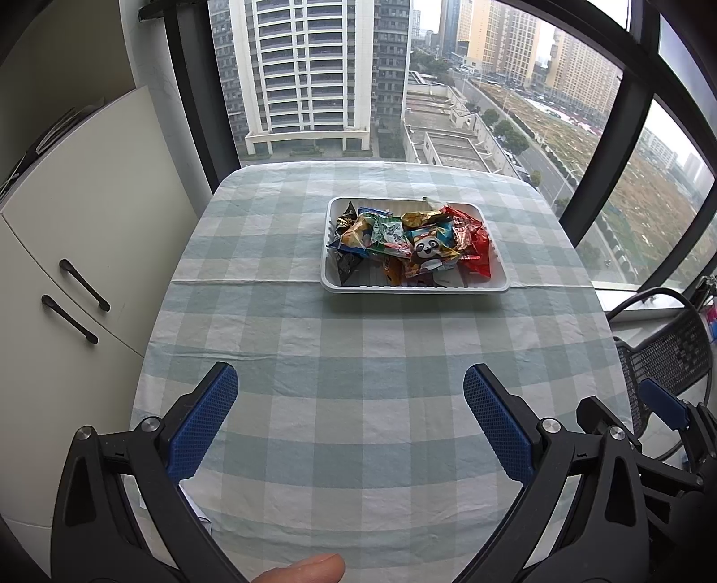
Relative to the camera, pixel (329, 513) sits at a depth of 9 in.
From the lens, pixel (336, 495) is about 10 in away.
Seen from the camera, pixel (422, 324) lies at a depth of 14 in.
Relative to the camera, pixel (322, 514) sits at a depth of 9 in.
From the lens, pixel (498, 335) is about 14 in away.
In the real scene, pixel (233, 327) and pixel (322, 514) are separated by 11 in, point to point.
In camera coordinates, pixel (233, 327) has a depth of 14 in.
